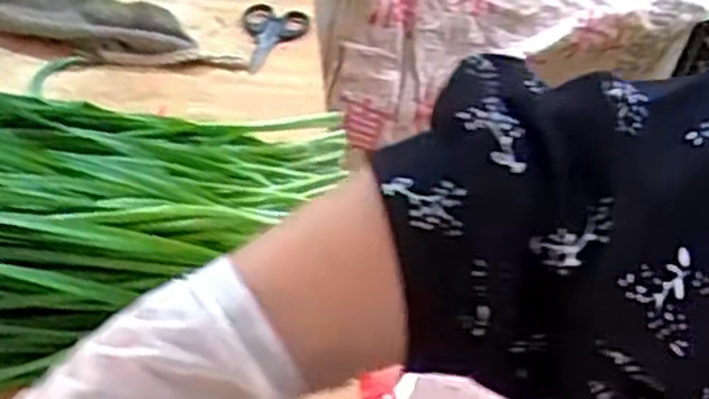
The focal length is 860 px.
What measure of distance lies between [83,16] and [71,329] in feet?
1.25

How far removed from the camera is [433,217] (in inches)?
11.74

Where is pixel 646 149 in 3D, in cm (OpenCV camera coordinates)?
(8.9, -1.6, 27.7)

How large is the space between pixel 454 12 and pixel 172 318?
44.67 inches

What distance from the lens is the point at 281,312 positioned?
304 millimetres

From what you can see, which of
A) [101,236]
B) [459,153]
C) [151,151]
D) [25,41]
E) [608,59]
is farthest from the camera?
[608,59]

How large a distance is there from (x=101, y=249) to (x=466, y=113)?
0.746 feet

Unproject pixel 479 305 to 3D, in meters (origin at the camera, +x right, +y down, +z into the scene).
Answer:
(0.043, 0.036, 0.308)

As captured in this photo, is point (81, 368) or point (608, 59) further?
point (608, 59)

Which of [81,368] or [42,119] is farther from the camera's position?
[42,119]

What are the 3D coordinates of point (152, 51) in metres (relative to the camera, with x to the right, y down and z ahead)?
(-0.173, -0.126, 0.717)

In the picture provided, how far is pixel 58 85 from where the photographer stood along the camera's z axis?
674 mm

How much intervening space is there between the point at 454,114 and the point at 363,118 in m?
1.07

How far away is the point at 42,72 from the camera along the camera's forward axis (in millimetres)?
681

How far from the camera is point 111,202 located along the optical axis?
1.482ft

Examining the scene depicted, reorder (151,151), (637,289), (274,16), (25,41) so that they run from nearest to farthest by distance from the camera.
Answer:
1. (637,289)
2. (151,151)
3. (25,41)
4. (274,16)

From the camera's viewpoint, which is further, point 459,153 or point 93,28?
point 93,28

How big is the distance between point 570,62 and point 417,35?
269 millimetres

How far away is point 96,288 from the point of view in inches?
17.21

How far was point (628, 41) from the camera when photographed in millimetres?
1437

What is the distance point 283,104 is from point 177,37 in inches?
4.41

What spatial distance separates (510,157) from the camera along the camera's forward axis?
295mm

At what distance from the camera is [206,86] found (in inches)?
27.89
